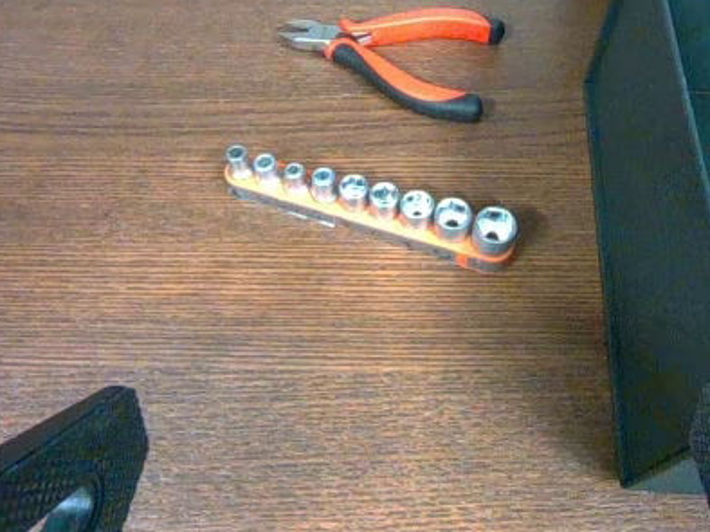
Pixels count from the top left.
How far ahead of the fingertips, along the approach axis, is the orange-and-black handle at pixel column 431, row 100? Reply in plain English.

I'd say 7.4 inches.

